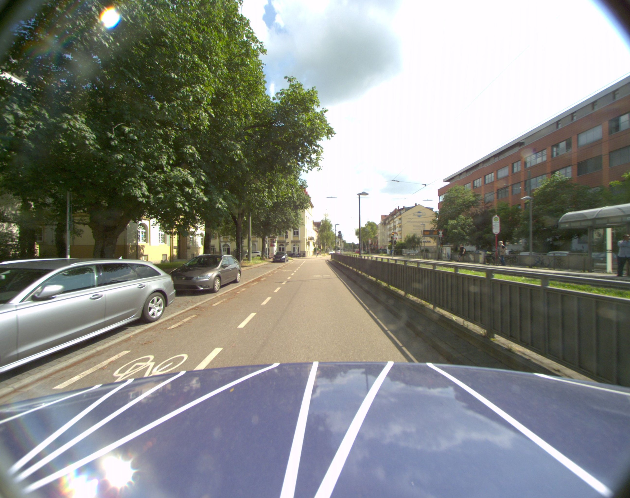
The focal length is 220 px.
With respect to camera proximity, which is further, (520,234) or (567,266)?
(520,234)

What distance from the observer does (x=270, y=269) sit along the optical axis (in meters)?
20.5

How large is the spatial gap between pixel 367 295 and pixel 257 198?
26.4ft

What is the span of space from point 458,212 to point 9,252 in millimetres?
52486

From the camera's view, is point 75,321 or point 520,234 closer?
point 75,321

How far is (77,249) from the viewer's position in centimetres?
2316

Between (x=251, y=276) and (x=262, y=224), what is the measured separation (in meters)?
20.1

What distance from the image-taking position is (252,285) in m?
11.4

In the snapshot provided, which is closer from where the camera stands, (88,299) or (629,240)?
(88,299)

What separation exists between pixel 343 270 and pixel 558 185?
26.3 metres

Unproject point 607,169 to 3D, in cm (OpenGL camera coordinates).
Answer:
(3895, 1095, -2957)

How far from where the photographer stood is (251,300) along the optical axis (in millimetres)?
7840

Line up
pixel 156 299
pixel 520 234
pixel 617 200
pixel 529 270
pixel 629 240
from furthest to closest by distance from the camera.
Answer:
1. pixel 520 234
2. pixel 617 200
3. pixel 529 270
4. pixel 629 240
5. pixel 156 299

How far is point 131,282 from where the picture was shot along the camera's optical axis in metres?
4.66

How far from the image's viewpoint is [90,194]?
21.4 ft

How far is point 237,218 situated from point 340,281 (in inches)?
642

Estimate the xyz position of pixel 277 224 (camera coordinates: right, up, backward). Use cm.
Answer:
(-628, 449, -3617)

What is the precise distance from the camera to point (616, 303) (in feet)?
21.1

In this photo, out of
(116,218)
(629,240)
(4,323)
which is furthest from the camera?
(629,240)

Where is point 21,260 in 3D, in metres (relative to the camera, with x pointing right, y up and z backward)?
(-23.45, -0.68, -17.64)

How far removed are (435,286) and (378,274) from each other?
13.2 ft

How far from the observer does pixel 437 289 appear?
4228mm

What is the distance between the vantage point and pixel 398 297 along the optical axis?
6329 mm
